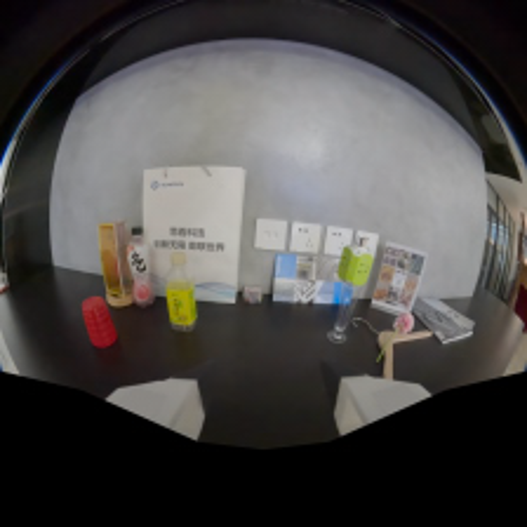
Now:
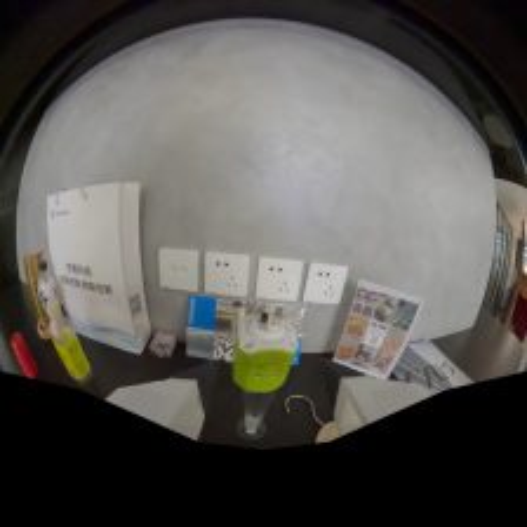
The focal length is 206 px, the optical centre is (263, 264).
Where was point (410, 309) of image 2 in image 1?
[419, 260]
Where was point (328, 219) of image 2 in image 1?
[366, 203]
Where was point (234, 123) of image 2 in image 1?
[307, 137]
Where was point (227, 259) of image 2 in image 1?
[306, 227]
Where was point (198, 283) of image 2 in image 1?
[285, 244]
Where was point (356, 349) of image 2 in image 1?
[387, 290]
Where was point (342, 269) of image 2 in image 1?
[375, 236]
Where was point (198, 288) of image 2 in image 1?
[285, 248]
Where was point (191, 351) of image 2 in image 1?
[277, 296]
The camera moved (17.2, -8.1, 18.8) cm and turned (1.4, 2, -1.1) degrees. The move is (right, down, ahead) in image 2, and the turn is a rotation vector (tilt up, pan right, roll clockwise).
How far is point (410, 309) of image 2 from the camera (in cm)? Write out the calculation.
Same point in image 1: (419, 260)
Lens distortion: too large to triangulate
Depth by eye ≈ 31.3 cm
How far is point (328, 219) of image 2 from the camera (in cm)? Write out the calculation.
Same point in image 1: (366, 203)
Lens distortion: too large to triangulate
Depth by eye ≈ 38.1 cm
